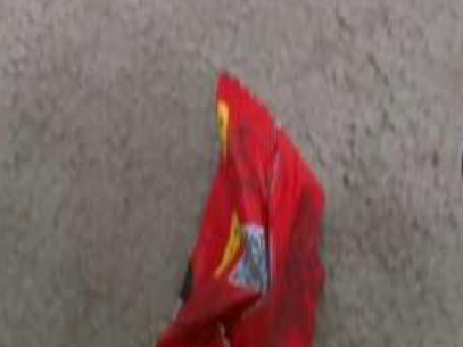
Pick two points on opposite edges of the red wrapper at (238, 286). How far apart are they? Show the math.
Real size ≈ 3.9 cm
Opposite edges: (186, 277), (316, 300)
Apparent size = √((316 - 186)² + (300 - 277)²) = 132 px
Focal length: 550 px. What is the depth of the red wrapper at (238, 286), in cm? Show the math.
Depth = focal length · real size / apparent size = 550 · 3.9 / 132 = 16.2 cm
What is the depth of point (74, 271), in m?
0.170
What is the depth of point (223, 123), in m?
0.174
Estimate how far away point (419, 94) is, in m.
0.197
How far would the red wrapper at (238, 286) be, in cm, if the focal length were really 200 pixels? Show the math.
Depth = focal length · real size / apparent size = 200 · 3.9 / 132 = 5.9 cm
